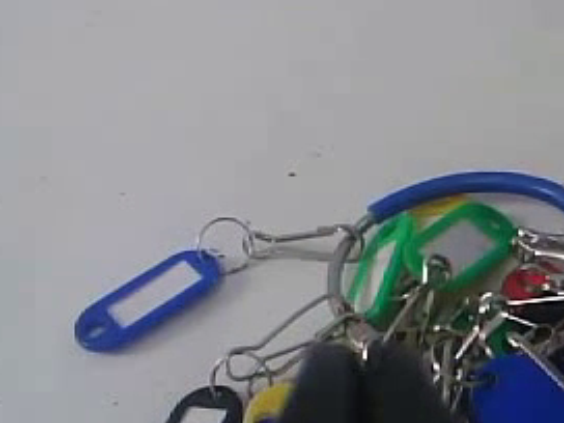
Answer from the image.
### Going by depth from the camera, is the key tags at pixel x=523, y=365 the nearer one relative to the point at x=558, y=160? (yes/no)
yes

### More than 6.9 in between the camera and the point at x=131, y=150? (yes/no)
yes

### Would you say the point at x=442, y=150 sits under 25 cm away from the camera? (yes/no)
no

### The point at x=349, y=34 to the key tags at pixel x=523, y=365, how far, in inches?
approximately 7.6 in

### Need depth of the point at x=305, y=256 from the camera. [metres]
approximately 0.327 m

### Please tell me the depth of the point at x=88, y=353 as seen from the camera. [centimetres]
approximately 31.1 cm

